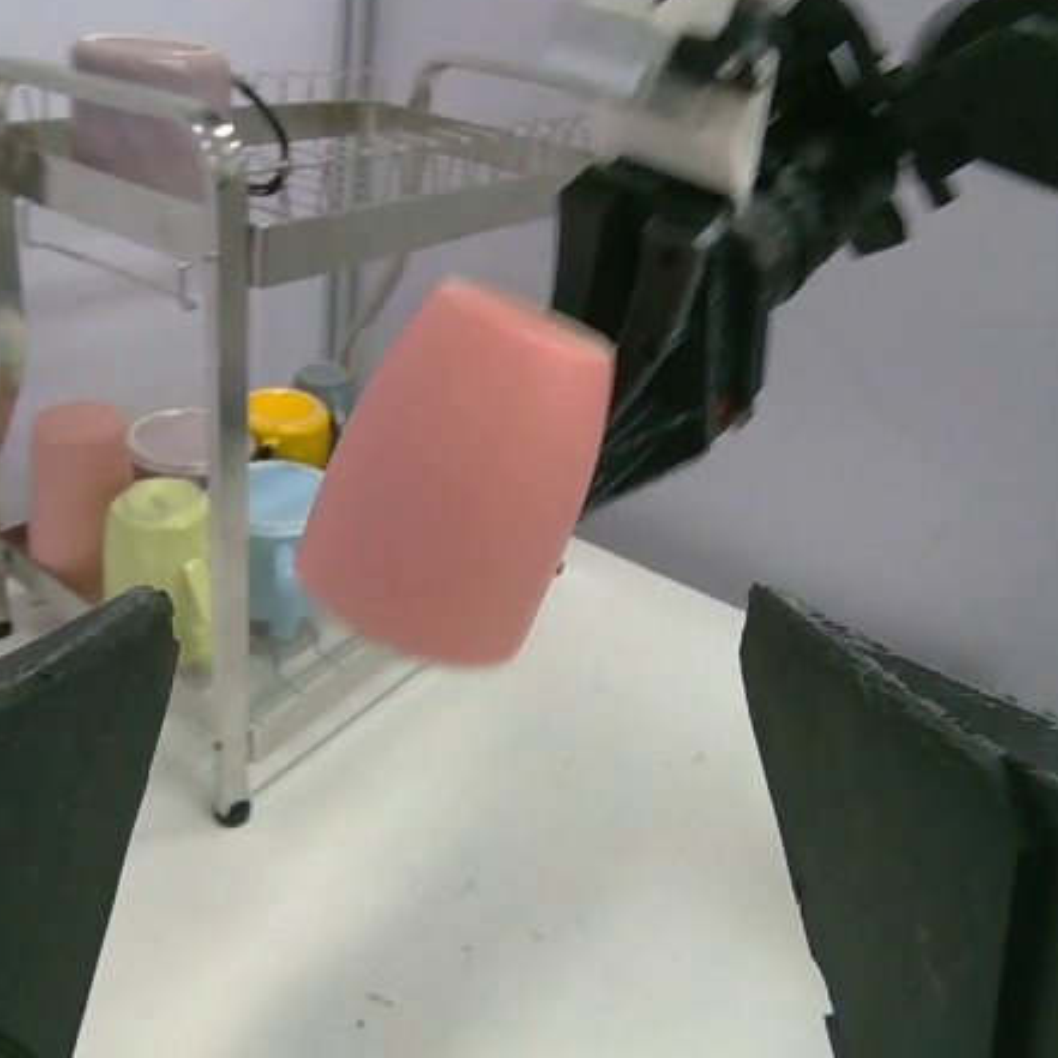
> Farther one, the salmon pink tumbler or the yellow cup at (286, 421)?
The yellow cup.
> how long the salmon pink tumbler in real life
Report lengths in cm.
10.8 cm.
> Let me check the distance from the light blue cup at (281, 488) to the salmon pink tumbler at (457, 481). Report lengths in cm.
44.5 cm.
